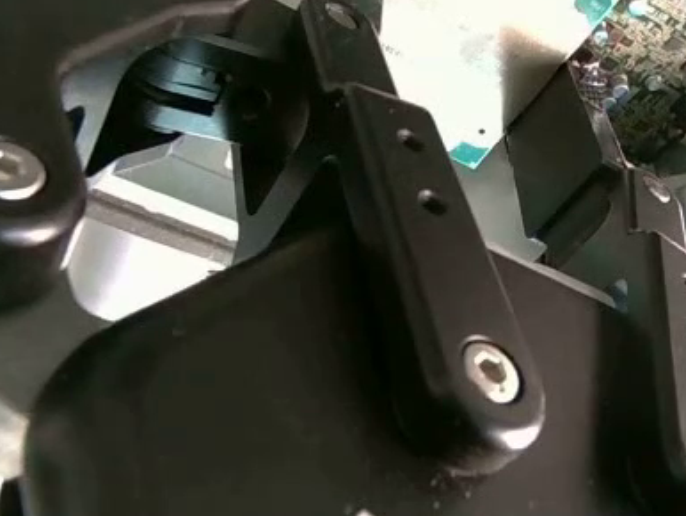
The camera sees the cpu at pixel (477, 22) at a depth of 140 millimetres.
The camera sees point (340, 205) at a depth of 92 millimetres.
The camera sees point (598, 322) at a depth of 94 millimetres.
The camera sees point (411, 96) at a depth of 153 millimetres.
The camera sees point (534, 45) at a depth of 143 millimetres.
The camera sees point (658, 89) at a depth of 319 millimetres.
